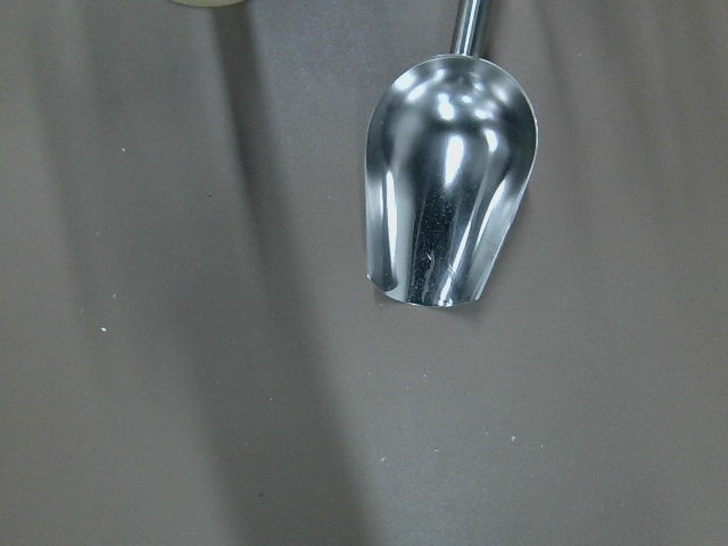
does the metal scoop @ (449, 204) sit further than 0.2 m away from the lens yes
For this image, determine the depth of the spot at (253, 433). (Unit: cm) 34.4 cm
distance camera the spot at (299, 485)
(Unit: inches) 13.5 in
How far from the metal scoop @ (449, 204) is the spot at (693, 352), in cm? 18.4 cm
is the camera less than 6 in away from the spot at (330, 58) no
